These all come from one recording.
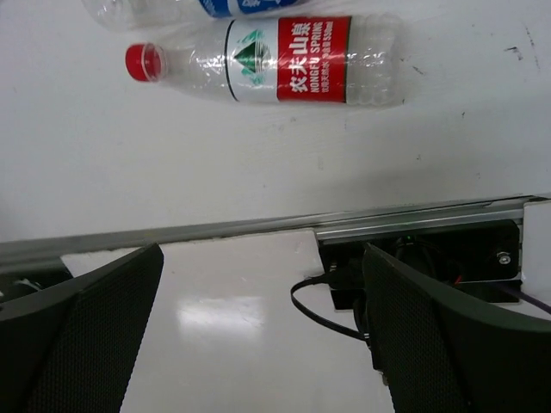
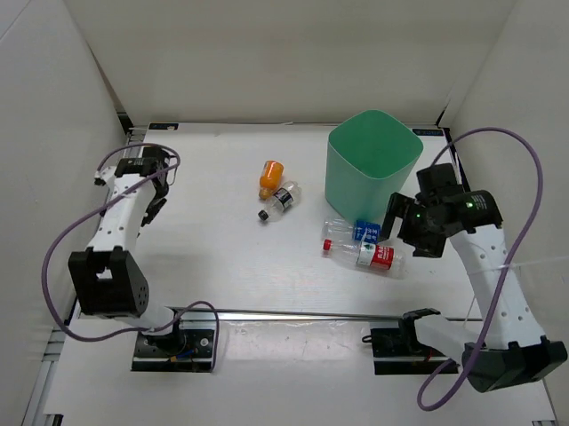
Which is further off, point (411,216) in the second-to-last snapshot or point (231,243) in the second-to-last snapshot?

point (231,243) in the second-to-last snapshot

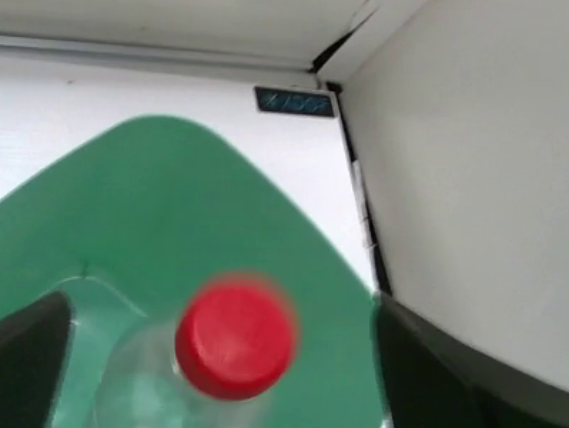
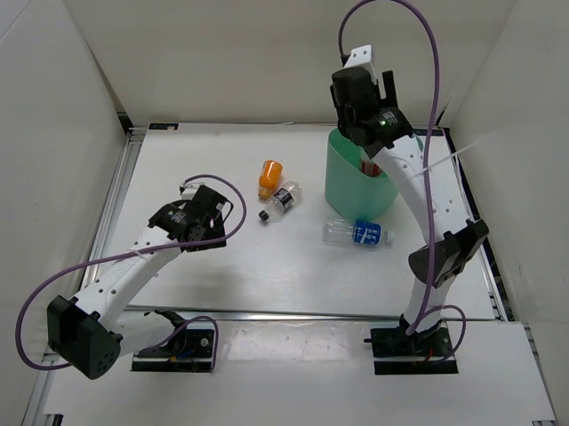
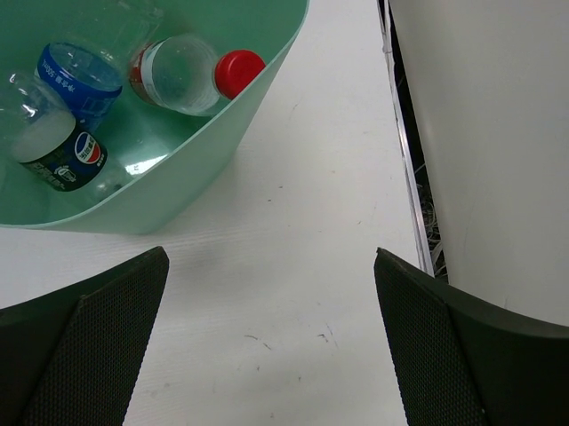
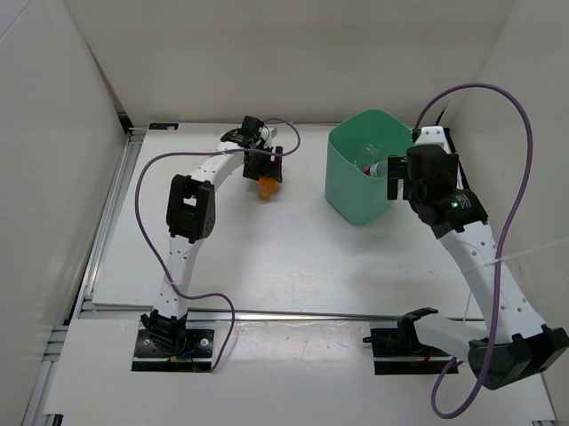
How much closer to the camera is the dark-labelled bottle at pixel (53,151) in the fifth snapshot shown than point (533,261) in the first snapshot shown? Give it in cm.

7.9 cm

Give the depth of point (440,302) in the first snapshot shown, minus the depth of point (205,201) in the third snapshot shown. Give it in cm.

-25.6 cm

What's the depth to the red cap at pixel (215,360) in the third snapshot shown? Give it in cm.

about 14.8 cm

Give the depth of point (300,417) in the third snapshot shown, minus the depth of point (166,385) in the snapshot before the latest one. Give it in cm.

-5.1 cm

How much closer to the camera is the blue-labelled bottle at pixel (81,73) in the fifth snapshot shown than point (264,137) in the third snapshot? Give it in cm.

36.0 cm

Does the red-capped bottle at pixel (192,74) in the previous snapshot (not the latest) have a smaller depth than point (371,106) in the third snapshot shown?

yep

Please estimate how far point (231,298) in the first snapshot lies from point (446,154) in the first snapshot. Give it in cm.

about 33.3 cm

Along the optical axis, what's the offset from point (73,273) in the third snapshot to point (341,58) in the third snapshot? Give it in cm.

about 34.1 cm

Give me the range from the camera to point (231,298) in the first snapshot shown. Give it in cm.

about 48.3 cm

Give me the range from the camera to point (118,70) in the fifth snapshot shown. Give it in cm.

about 30.9 cm

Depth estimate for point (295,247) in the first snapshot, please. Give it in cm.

about 40.5 cm

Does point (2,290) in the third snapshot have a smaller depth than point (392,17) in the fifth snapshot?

yep

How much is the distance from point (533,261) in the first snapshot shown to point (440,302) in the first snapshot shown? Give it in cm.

about 34.2 cm

